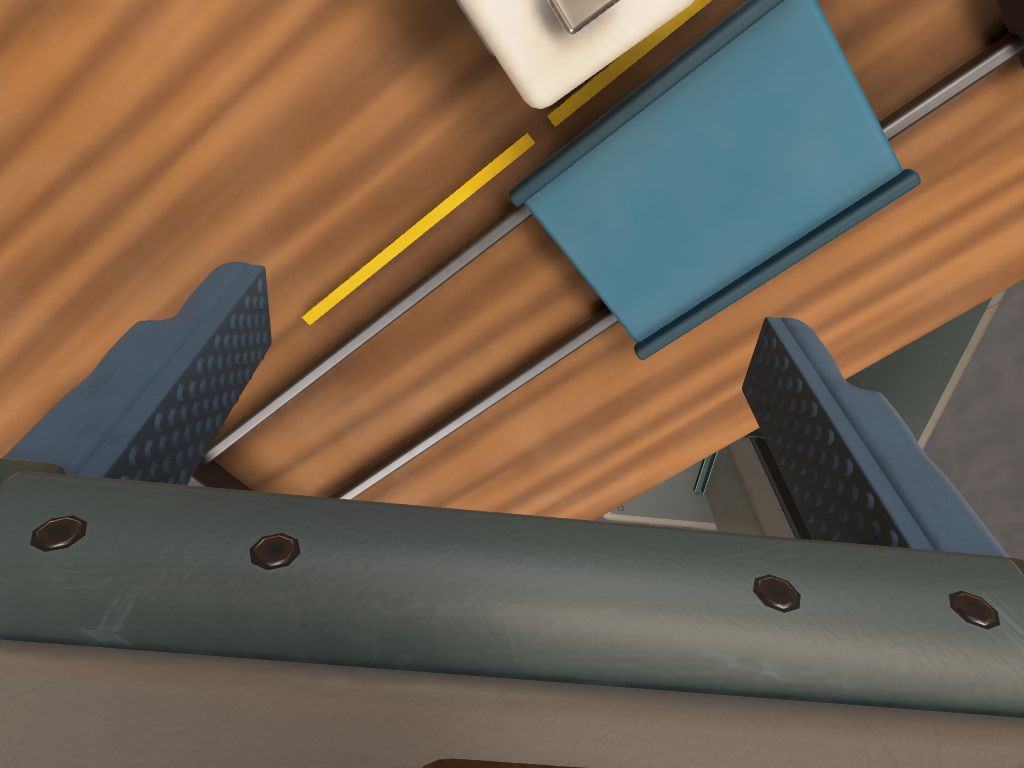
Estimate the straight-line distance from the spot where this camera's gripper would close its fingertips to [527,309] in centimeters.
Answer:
16.6

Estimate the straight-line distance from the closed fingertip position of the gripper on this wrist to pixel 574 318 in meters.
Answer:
0.170

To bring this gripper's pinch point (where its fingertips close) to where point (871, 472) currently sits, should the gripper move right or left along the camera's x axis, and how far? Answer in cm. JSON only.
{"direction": "right", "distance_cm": 5.7}

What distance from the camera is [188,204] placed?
0.303m

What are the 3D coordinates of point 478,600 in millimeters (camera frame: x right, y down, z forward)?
(-3, 21, 68)

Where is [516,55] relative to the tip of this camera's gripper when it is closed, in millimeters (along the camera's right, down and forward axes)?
(1, -83, 43)

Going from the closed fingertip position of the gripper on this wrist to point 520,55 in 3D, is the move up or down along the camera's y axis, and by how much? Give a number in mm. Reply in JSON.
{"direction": "up", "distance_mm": 83}

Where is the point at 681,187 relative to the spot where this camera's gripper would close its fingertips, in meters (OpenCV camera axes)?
(0.064, -0.062, 0.108)

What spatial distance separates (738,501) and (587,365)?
0.638m

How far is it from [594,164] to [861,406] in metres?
0.165

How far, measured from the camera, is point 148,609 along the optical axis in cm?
6.3

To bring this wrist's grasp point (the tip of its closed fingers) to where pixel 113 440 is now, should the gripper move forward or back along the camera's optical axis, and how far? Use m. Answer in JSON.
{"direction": "back", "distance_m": 0.062}

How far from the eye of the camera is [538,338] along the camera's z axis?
0.336 m

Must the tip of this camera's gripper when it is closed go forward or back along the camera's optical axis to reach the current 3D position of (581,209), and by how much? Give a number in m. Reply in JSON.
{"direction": "forward", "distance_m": 0.113}

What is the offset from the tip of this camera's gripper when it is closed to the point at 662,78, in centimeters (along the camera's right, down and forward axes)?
(5.1, -9.3, 8.2)

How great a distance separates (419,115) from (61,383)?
224 millimetres

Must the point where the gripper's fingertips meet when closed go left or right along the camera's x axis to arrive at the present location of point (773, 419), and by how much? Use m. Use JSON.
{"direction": "right", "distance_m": 0.054}

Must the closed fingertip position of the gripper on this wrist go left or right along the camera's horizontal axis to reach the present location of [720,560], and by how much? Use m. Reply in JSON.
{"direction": "right", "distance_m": 0.021}

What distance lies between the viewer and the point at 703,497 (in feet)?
3.502

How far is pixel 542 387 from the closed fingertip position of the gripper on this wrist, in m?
0.188
